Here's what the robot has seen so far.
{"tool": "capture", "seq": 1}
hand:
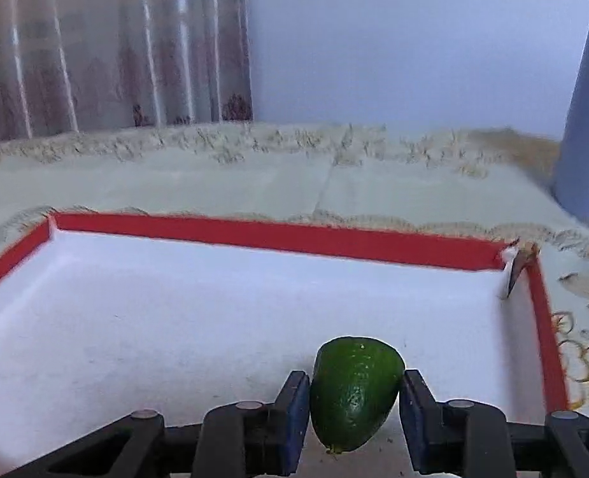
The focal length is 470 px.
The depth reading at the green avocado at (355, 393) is 0.13 metres.
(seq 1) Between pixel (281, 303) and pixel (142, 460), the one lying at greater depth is pixel (281, 303).
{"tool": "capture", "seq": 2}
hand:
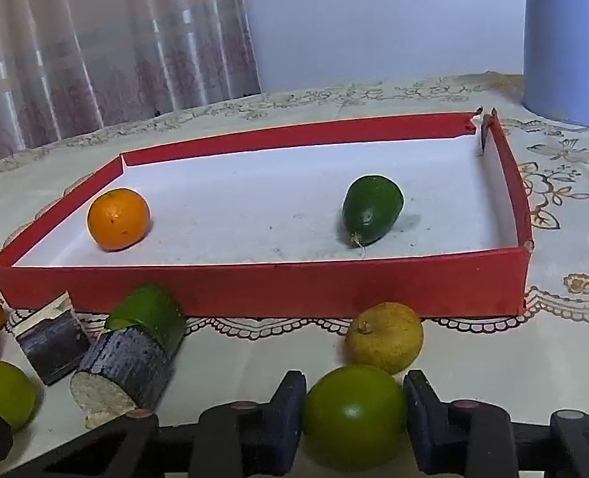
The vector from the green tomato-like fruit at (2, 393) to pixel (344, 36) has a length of 1.17 metres.
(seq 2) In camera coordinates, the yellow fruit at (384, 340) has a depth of 0.17 metres.
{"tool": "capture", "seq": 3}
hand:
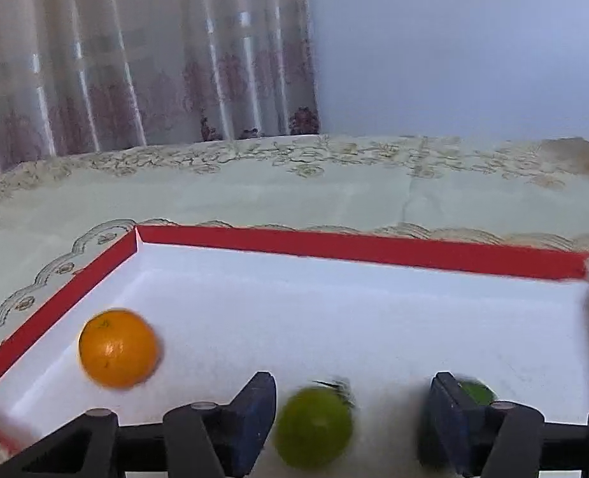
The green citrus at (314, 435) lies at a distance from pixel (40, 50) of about 0.92 metres.
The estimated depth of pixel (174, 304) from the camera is 0.30 metres.
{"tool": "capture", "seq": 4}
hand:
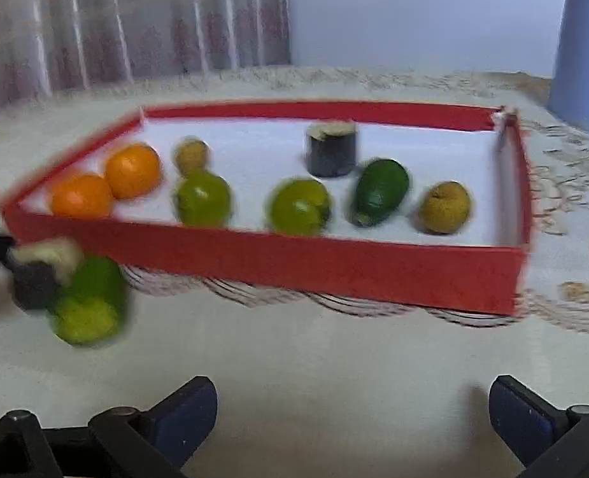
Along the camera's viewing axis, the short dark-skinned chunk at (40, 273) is 0.21 metres out.
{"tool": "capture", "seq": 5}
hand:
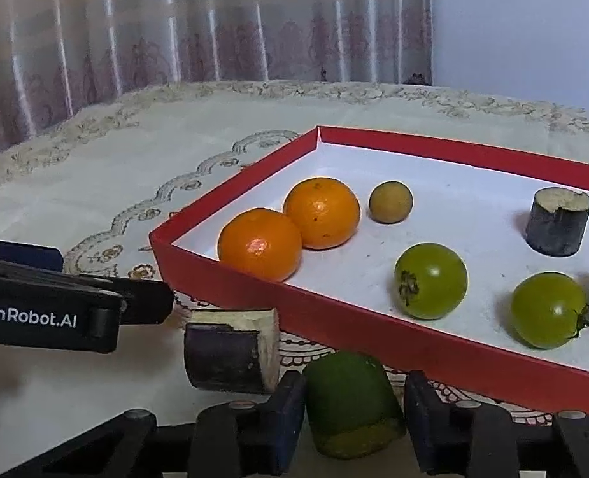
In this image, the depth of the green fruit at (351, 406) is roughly 0.12 metres.
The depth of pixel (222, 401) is 0.19 metres.
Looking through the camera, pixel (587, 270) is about 0.23 metres away.
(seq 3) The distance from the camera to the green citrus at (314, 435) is 0.17 metres.
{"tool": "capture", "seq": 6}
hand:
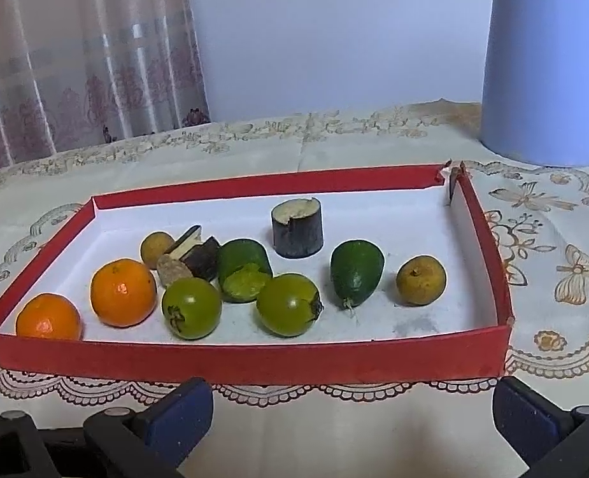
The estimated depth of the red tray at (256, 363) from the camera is 0.22 metres.
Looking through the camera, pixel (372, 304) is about 0.28 metres away.
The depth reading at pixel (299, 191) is 0.38 metres.
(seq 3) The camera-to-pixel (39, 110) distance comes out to 0.82 metres.
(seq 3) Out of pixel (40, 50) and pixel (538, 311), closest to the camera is pixel (538, 311).
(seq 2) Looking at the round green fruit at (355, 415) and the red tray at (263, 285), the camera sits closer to the round green fruit.
